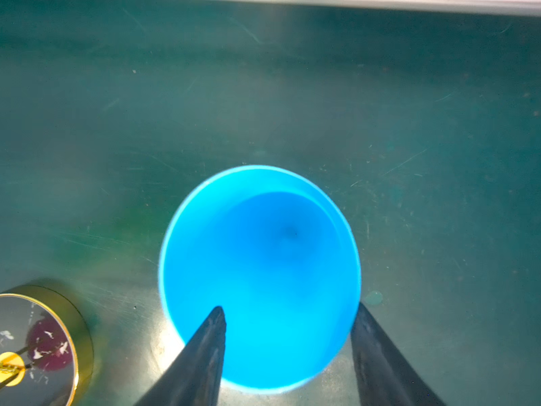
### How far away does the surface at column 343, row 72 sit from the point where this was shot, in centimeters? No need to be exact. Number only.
23

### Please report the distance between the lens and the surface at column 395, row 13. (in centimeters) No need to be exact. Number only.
22

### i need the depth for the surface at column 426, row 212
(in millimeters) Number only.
235

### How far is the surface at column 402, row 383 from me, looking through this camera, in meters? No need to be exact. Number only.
0.06

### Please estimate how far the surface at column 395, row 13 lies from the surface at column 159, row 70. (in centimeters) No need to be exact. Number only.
26

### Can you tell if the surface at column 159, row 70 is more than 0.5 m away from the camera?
no

